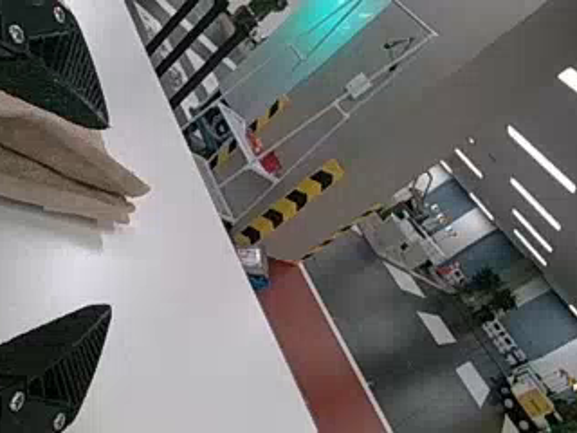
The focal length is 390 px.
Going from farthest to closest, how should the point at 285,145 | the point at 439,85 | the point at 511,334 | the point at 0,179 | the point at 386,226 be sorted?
the point at 511,334 → the point at 386,226 → the point at 285,145 → the point at 439,85 → the point at 0,179

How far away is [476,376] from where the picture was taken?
22.909 ft

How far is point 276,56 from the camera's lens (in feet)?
7.973

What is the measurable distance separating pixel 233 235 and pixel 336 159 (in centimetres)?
79.8

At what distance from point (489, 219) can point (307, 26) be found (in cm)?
1074.3

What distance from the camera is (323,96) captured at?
2437 mm

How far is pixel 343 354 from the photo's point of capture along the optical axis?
2.907m

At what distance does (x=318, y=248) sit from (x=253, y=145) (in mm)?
1067

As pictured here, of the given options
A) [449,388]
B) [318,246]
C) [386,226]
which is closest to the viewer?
[318,246]

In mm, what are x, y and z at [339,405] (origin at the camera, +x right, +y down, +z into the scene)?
(304, 1133, 2378)

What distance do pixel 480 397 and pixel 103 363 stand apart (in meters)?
6.926

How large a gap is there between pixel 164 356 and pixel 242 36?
7.386 ft

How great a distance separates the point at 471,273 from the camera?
12507mm

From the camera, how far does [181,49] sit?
2.419 meters

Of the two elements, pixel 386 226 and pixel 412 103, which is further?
pixel 386 226

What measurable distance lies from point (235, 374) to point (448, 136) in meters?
2.490

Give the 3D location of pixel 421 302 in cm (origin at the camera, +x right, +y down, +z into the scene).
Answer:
(230.6, 150.1, 704.2)

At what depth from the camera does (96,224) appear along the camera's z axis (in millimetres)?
339

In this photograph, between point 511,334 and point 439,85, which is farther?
point 511,334

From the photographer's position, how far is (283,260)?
294.3cm

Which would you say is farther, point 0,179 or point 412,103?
point 412,103

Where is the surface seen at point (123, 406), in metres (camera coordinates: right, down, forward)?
(-0.111, 0.128, 0.256)

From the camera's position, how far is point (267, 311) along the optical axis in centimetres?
237.0
